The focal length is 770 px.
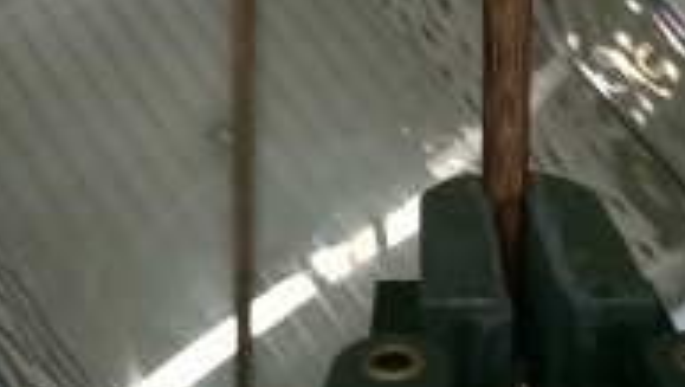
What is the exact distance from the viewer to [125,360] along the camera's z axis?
24.2 centimetres

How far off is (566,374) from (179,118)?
0.213 m

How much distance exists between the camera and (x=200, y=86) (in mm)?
273

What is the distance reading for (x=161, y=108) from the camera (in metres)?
0.270

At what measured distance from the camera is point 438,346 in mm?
71

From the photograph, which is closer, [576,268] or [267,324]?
[576,268]

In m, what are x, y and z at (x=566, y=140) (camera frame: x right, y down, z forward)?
(0.065, -0.015, 0.217)

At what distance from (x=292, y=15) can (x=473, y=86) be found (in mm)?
73

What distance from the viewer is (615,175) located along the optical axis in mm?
202

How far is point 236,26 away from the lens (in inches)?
10.86

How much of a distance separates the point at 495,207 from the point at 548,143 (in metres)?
0.139

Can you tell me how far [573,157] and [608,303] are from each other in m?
0.154

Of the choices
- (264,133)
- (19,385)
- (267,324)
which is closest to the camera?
(19,385)

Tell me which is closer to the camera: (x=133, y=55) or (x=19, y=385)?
(x=19, y=385)

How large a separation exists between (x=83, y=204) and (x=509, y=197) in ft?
0.639

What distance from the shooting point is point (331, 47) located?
276 millimetres

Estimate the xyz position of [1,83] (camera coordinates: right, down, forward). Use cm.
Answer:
(-11.4, -3.7, 27.5)

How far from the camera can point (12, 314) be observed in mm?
213

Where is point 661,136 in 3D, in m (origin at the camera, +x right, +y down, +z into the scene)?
(0.093, -0.017, 0.214)

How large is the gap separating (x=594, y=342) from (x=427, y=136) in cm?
19.6

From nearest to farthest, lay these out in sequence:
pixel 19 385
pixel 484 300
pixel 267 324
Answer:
pixel 484 300
pixel 19 385
pixel 267 324

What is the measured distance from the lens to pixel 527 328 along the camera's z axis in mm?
89

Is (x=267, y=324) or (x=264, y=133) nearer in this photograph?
(x=267, y=324)
